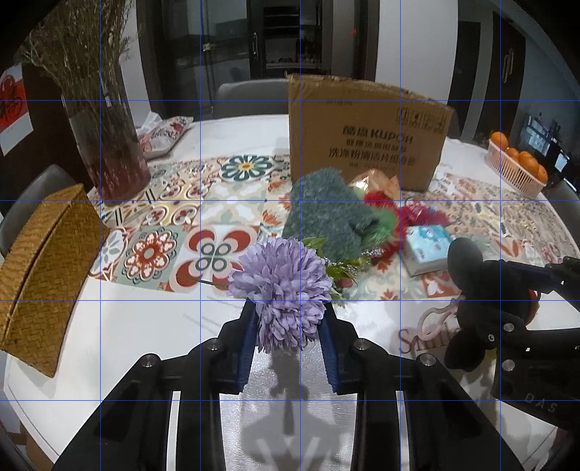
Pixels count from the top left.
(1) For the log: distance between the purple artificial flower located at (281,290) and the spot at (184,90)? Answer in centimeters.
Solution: 178.2 cm.
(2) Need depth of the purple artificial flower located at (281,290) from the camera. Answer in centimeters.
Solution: 10.1 cm.
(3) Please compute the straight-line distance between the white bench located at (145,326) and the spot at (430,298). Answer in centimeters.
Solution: 29.5 cm.
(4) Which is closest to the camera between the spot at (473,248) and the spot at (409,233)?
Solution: The spot at (473,248).
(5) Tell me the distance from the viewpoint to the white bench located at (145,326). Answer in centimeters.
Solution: 18.1 cm.
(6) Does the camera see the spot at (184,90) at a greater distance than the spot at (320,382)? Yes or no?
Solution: Yes.
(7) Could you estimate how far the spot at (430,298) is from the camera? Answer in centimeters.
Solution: 19.6 cm.
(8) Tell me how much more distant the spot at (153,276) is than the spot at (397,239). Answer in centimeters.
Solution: 2.9 cm.
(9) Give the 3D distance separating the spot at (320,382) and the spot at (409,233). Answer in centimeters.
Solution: 17.6 cm.
